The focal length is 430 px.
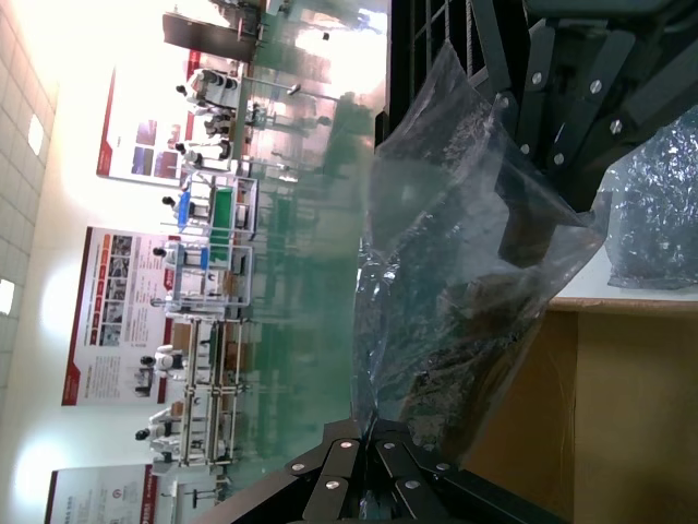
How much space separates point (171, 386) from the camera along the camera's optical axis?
6.13 m

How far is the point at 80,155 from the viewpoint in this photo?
600.0cm

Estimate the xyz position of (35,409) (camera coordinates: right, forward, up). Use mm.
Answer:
(-4033, 5493, -1946)

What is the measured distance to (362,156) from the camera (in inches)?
113.00

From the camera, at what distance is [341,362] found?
2.90 metres

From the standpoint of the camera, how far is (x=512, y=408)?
0.39 m

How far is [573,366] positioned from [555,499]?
13.0 cm

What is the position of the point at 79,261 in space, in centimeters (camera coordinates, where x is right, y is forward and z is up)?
(-361.3, 574.3, -2.1)

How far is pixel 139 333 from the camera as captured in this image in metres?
5.99

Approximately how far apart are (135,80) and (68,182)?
5.798 ft

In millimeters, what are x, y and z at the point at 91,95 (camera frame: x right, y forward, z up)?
(-3645, 6054, 2347)

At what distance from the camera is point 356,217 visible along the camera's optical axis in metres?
2.91

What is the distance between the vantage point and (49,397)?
5.54m

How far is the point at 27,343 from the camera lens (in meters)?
5.48

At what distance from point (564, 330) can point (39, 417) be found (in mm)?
6902

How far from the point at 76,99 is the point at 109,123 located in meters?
0.57

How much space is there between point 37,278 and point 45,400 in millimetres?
1586
